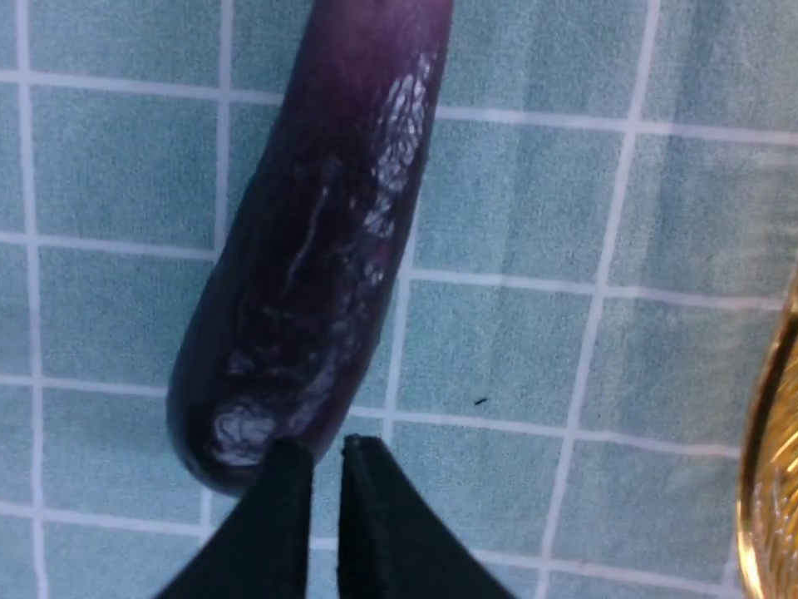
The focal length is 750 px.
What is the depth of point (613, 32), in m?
0.170
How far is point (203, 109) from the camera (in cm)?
18.1
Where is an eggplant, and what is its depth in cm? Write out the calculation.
Pixel: (281, 338)
Edge pixels: (238, 208), (397, 270)
Size in pixels = √((397 - 238)² + (270 - 208)²) = 171 px
Real size ≈ 3.7 cm
Distance = focal length × real size / size in pixels = 750 × 3.7 / 171 = 16.2 cm
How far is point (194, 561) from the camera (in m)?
0.081
